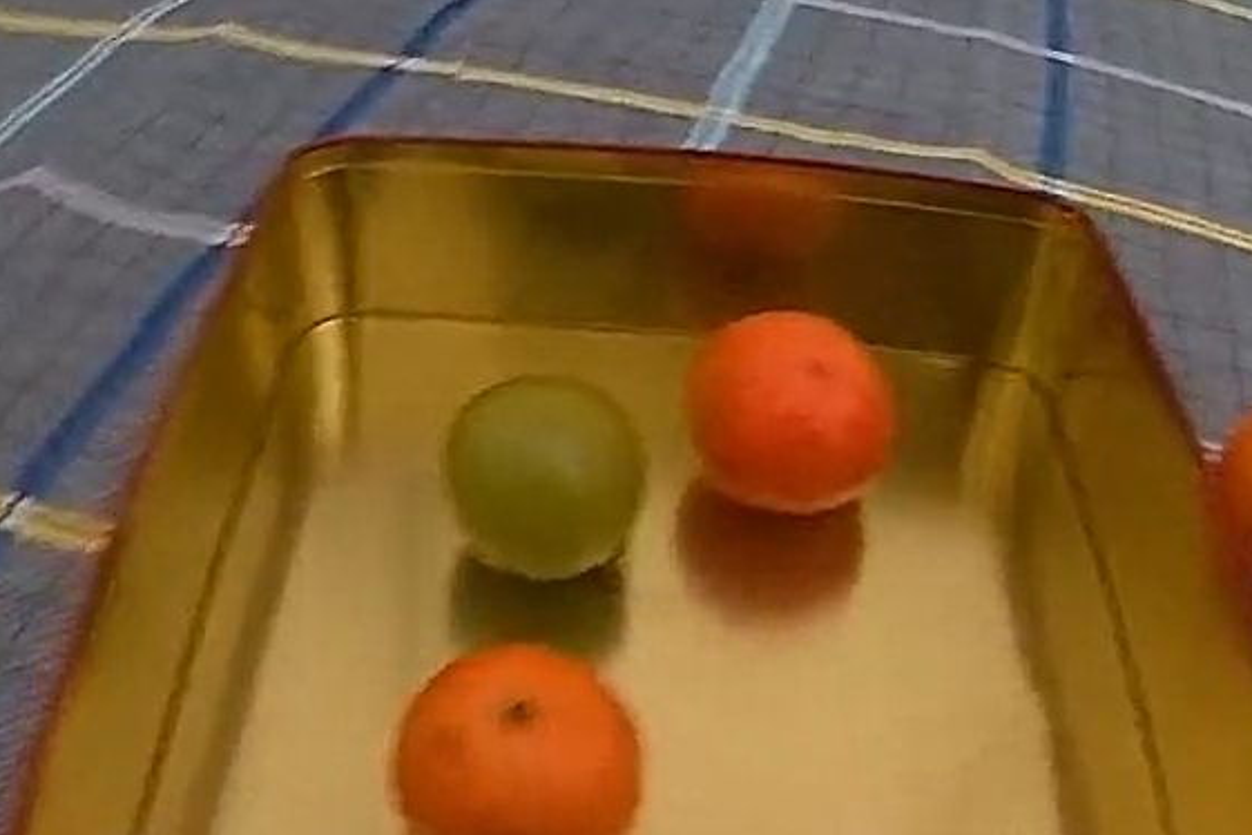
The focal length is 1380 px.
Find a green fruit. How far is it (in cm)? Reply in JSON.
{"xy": [545, 474], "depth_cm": 24.4}
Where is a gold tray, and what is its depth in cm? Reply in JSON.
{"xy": [1228, 597], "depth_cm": 20.7}
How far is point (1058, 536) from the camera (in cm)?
27.5
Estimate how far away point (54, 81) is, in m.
0.417
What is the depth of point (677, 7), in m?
0.465
